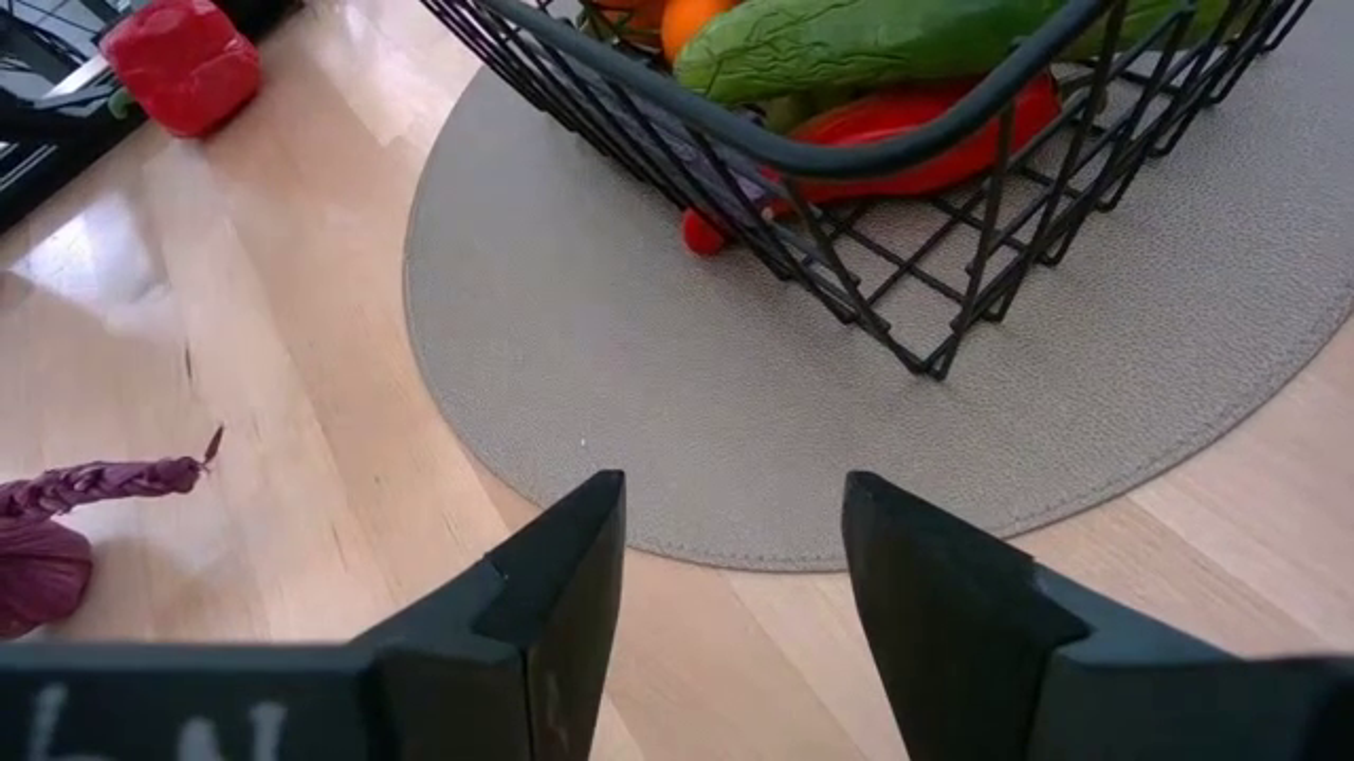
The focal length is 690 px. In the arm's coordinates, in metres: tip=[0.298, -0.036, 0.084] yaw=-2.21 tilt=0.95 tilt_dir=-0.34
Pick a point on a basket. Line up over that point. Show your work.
Basket: at (915, 267)
Spot straight below the gripper: (846, 613)
Offset right in the image ≈ 0.035 m
Offset up in the image ≈ 0.108 m
Image right, in the arm's axes = (cos(yaw), sin(yaw)) = (cos(-2.21), sin(-2.21)) = (-0.597, -0.803)
Image up, in the arm's axes = (-sin(yaw), cos(yaw)) = (0.803, -0.597)
Move = offset right * image right + offset up * image up = 0.035 * (-0.597, -0.803) + 0.108 * (0.803, -0.597) = (0.066, -0.093) m
Target = tip + move = (0.298, -0.036) + (0.066, -0.093) = (0.364, -0.129) m
Length of the move = sqrt(0.066^2 + (-0.093)^2) = 0.114 m
Lined up already (within 0.02 m)? 0.114 >= 0.02, so no
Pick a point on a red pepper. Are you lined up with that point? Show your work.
Red pepper: at (891, 113)
Spot straight below the gripper: (846, 613)
Offset right in the image ≈ 0.038 m
Offset up in the image ≈ 0.148 m
Image right, in the arm's axes = (cos(yaw), sin(yaw)) = (cos(-2.21), sin(-2.21)) = (-0.597, -0.803)
Image up, in the arm's axes = (-sin(yaw), cos(yaw)) = (0.803, -0.597)
Move = offset right * image right + offset up * image up = 0.038 * (-0.597, -0.803) + 0.148 * (0.803, -0.597) = (0.096, -0.119) m
Target = tip + move = (0.298, -0.036) + (0.096, -0.119) = (0.394, -0.155) m
Length of the move = sqrt(0.096^2 + (-0.119)^2) = 0.153 m
Lined up (within 0.02 m)? 0.153 >= 0.02, so no
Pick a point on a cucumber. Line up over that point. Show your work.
Cucumber: at (783, 45)
Spot straight below the gripper: (846, 613)
Offset right in the image ≈ 0.010 m (measured parallel to the ground, though from here the point appears left of the landing spot)
Offset up in the image ≈ 0.164 m
Image right, in the arm's axes = (cos(yaw), sin(yaw)) = (cos(-2.21), sin(-2.21)) = (-0.597, -0.803)
Image up, in the arm's axes = (-sin(yaw), cos(yaw)) = (0.803, -0.597)
Move = offset right * image right + offset up * image up = 0.010 * (-0.597, -0.803) + 0.164 * (0.803, -0.597) = (0.126, -0.106) m
Target = tip + move = (0.298, -0.036) + (0.126, -0.106) = (0.424, -0.142) m
Length of the move = sqrt(0.126^2 + (-0.106)^2) = 0.165 m
Lined up already (within 0.02 m)? 0.165 >= 0.02, so no
